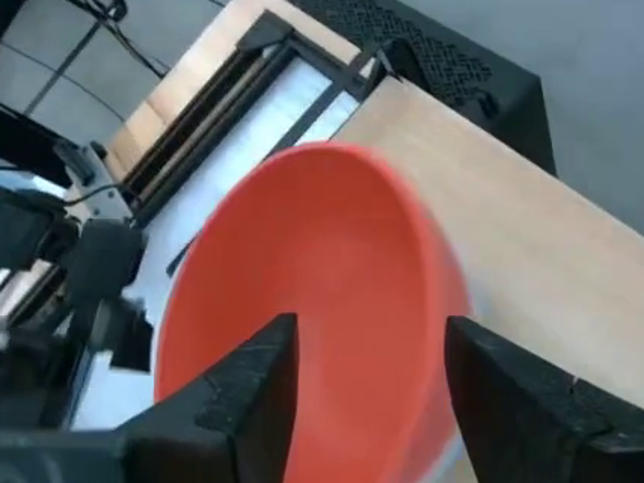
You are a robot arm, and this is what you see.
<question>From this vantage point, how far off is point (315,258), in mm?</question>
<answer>233 millimetres</answer>
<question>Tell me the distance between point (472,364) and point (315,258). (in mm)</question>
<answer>150 millimetres</answer>
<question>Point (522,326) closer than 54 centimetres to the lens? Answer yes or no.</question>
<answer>yes</answer>
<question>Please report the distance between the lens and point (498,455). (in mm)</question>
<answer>78 millimetres</answer>
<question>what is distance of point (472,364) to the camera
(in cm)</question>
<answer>8.7 centimetres</answer>
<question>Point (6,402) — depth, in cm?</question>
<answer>22.1 centimetres</answer>
